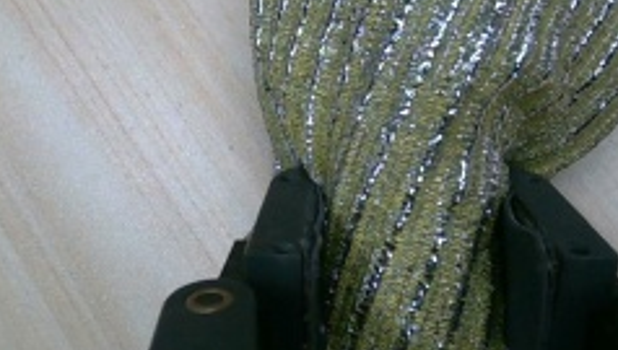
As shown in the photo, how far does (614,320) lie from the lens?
0.07 meters

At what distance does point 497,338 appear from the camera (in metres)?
0.09

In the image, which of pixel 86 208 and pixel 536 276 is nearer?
pixel 536 276

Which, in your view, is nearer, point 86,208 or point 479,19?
point 479,19

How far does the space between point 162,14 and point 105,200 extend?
0.04m

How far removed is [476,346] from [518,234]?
0.02m

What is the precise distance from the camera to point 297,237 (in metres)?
0.08

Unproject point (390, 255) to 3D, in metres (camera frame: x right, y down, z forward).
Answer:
(0.012, 0.012, 0.085)

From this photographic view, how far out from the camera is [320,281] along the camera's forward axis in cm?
8.7

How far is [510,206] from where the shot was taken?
0.272 feet

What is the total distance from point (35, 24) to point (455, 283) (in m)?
0.12

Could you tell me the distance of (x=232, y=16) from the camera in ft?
0.43

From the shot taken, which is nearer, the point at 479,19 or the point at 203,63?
the point at 479,19

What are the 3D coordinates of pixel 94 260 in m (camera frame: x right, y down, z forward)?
(-0.047, 0.019, 0.129)

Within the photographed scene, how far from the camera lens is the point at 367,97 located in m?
0.09

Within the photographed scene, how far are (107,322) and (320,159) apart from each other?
2.62 inches

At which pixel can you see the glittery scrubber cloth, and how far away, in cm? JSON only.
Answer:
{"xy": [455, 60], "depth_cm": 8.0}

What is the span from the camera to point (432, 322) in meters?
0.08
